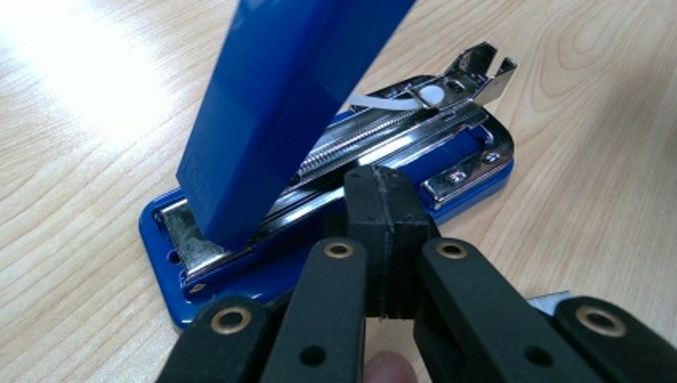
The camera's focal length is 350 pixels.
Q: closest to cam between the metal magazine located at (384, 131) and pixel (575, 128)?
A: the metal magazine located at (384, 131)
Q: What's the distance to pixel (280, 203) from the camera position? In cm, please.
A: It's roughly 10.1 cm from the lens.
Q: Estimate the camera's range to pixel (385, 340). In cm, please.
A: Estimated at 10.2 cm.
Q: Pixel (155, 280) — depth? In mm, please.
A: Roughly 108 mm from the viewpoint.
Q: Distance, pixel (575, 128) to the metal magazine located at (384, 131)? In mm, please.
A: That's roughly 106 mm.
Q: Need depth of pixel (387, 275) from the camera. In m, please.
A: It's roughly 0.077 m from the lens.
